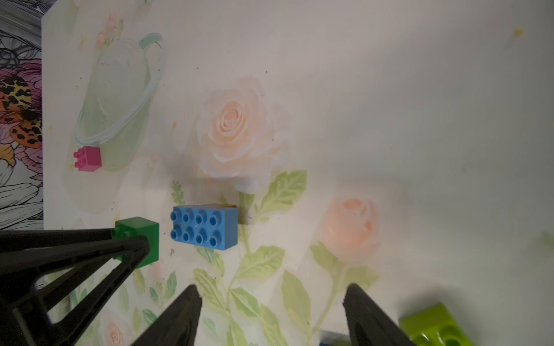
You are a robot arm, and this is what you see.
Operator: Is it false that the green brick at (151,226) sits right of the photo's centre?
Robot: yes
Operator: Going to the green brick at (151,226) and then back again, does the gripper move leftward first, in the camera's view?
Robot: yes
